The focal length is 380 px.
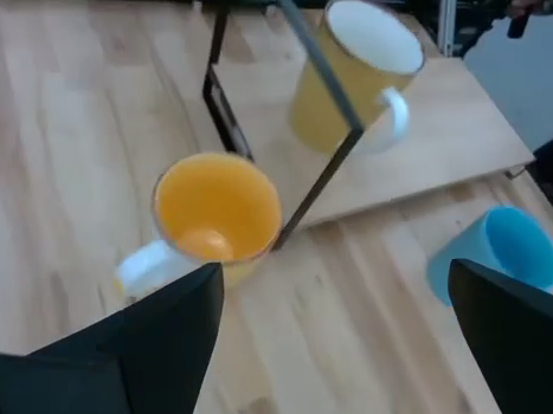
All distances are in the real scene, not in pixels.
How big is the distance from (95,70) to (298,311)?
320mm

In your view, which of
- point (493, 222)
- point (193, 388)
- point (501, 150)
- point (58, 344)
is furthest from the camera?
point (501, 150)

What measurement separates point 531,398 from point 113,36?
48.7 cm

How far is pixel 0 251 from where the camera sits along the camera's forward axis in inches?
11.73

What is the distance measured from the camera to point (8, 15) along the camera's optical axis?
0.41m

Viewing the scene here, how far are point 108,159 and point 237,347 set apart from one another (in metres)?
0.21

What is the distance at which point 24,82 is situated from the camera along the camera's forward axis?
0.37 m

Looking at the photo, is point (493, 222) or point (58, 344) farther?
point (493, 222)

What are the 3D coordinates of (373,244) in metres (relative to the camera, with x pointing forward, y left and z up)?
(0.406, -0.104, -0.040)

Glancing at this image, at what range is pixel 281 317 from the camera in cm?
33.6

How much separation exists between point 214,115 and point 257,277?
188 mm

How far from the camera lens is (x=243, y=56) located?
0.49 metres

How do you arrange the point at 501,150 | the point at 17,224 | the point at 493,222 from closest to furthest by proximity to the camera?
the point at 17,224 → the point at 493,222 → the point at 501,150

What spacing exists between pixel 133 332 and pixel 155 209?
0.604 feet

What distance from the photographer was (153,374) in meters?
0.07

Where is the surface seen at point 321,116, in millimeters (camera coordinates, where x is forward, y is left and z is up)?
(348, -41, 82)

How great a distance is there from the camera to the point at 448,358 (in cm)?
36.4

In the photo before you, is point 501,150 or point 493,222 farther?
point 501,150

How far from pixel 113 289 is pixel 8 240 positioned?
86 mm

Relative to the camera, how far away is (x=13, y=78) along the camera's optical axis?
0.37m

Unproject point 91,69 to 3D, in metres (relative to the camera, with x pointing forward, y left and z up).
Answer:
(0.406, 0.190, 0.142)

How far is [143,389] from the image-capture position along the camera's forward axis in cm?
6.6
